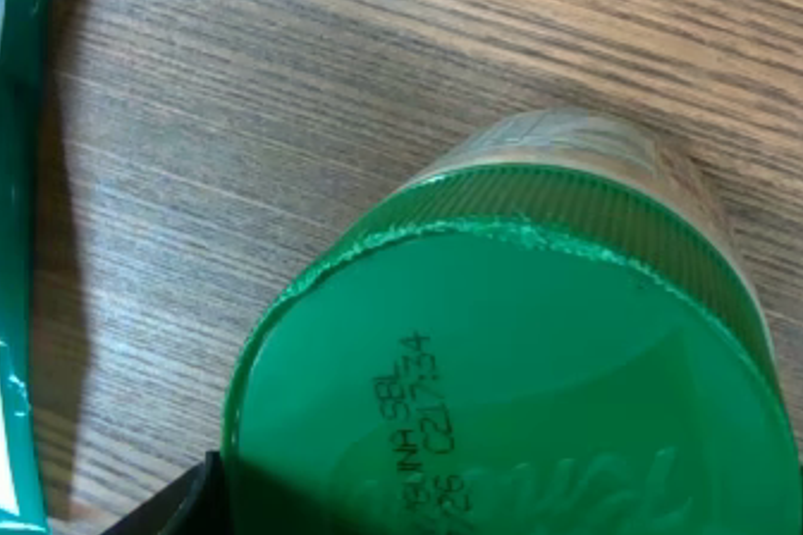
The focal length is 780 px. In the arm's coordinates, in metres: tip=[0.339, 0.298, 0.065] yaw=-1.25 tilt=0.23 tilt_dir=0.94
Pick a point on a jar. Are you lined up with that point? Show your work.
Jar: pixel (512, 438)
Spot straight below the gripper: (502, 504)
Gap right in the picture ≈ 0.002 m
Gap up in the picture ≈ 0.015 m
Picture right, in the arm's axes = (cos(yaw), sin(yaw)) = (cos(-1.25), sin(-1.25)) = (0.315, -0.949)
Picture up, in the arm's axes = (-sin(yaw), cos(yaw)) = (0.949, 0.315)
Move = gap right · picture right + gap up · picture up = 0.002 · (0.315, -0.949) + 0.015 · (0.949, 0.315) = (0.015, 0.003) m
Goal = tip + move = (0.339, 0.298) + (0.015, 0.003) = (0.354, 0.301) m
Distance to move = √(0.015² + 0.003²) = 0.015 m
Lined up (within 0.02 m)? 0.015 < 0.02, so yes
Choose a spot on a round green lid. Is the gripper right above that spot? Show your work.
Round green lid: pixel (462, 366)
Spot straight below the gripper: (502, 504)
Gap right in the picture ≈ -0.003 m
Gap up in the picture ≈ 0.023 m
Picture right, in the arm's axes = (cos(yaw), sin(yaw)) = (cos(-1.25), sin(-1.25)) = (0.315, -0.949)
Picture up, in the arm's axes = (-sin(yaw), cos(yaw)) = (0.949, 0.315)
Move = gap right · picture right + gap up · picture up = -0.003 · (0.315, -0.949) + 0.023 · (0.949, 0.315) = (0.021, 0.010) m
Goal = tip + move = (0.339, 0.298) + (0.021, 0.010) = (0.360, 0.308) m
Distance to move = √(0.021² + 0.010²) = 0.023 m
Lined up (within 0.02 m)? 0.023 ≥ 0.02, so no
